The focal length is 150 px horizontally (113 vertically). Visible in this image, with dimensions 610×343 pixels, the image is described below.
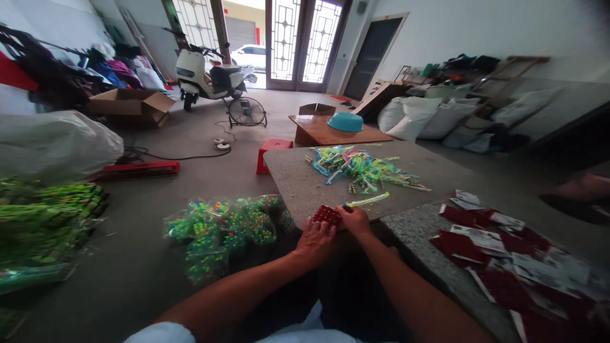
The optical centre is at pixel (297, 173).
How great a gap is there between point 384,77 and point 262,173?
7185mm

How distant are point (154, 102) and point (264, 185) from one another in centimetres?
175.0

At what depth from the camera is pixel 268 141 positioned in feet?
4.311

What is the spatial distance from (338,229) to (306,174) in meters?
0.331

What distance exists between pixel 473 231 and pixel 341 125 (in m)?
1.156

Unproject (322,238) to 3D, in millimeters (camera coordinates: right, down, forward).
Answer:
(67, 233, 409)

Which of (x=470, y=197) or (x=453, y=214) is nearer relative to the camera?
(x=453, y=214)

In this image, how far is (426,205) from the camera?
26.26 inches

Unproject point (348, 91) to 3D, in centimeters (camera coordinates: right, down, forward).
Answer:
(177.3, -387.9, 535.7)

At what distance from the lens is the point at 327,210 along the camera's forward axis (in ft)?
1.824

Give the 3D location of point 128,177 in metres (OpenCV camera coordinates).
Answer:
(-1.237, 0.041, 1.099)

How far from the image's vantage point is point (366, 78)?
180.67 inches

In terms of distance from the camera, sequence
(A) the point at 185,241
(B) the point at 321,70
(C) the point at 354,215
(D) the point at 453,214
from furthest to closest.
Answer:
(B) the point at 321,70 → (A) the point at 185,241 → (D) the point at 453,214 → (C) the point at 354,215

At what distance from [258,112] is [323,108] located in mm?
882

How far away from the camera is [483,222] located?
62.6cm

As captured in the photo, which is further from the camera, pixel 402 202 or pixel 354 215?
pixel 402 202

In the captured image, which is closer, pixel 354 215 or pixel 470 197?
pixel 354 215

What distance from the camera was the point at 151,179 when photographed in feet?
3.781

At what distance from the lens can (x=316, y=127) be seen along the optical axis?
1.220 metres

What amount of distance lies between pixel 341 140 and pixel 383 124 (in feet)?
7.270

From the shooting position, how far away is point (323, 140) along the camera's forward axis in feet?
3.427

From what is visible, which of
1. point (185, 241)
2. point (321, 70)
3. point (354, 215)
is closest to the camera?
point (354, 215)

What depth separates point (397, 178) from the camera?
0.763 meters
